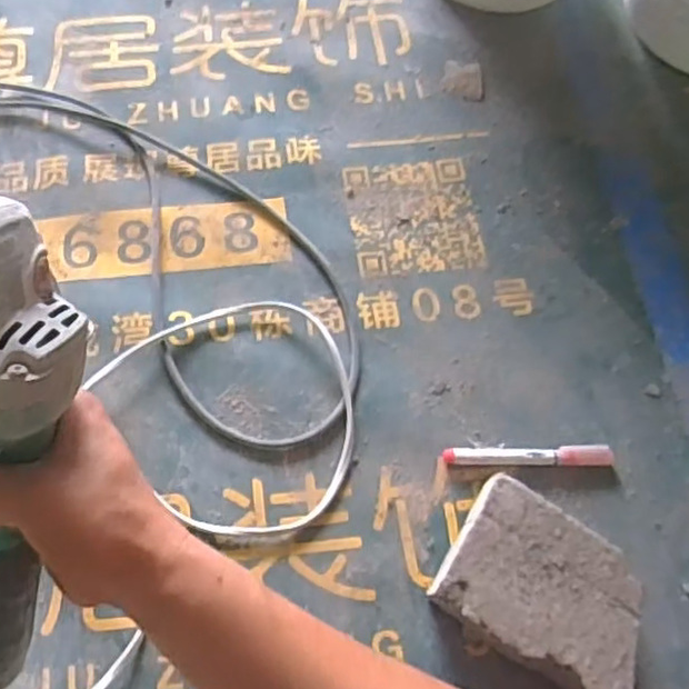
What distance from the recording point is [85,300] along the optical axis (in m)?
0.622

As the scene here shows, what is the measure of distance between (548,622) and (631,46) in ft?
1.822

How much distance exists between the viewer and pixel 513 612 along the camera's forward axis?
0.543m

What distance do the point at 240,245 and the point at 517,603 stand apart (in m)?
0.357

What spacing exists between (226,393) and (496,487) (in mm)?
220

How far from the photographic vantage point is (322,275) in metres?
0.659

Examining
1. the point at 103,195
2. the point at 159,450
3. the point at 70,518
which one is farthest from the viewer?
the point at 103,195

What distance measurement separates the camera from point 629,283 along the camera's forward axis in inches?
26.95

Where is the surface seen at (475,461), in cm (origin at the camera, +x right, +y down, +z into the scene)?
(9.8, 9.1, 61.8)

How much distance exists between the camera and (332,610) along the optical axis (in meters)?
0.574

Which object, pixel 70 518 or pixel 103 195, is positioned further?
pixel 103 195

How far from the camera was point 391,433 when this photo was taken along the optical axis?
619 millimetres

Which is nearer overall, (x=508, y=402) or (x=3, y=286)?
(x=3, y=286)

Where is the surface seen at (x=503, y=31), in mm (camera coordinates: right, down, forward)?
(158, -319, 768)

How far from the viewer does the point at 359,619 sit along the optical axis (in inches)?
22.63

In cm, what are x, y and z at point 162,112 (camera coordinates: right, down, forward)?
(-17.9, -22.6, 69.8)

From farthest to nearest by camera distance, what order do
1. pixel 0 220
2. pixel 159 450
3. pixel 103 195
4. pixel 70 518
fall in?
1. pixel 103 195
2. pixel 159 450
3. pixel 70 518
4. pixel 0 220

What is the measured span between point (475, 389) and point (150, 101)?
1.335 ft

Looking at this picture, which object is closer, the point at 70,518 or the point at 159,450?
the point at 70,518

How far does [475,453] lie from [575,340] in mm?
137

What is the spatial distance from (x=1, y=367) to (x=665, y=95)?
68.9 cm

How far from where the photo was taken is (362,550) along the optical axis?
0.593 meters

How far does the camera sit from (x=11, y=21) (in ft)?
2.349
